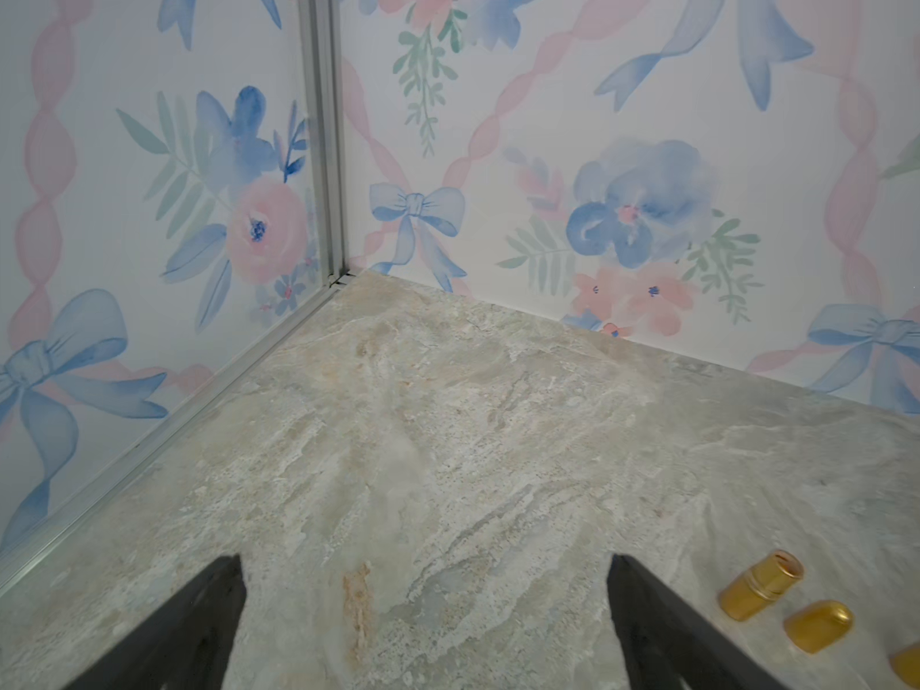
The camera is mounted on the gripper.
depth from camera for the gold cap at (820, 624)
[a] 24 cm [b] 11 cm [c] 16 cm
a
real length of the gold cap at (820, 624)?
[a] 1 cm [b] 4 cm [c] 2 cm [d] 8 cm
b
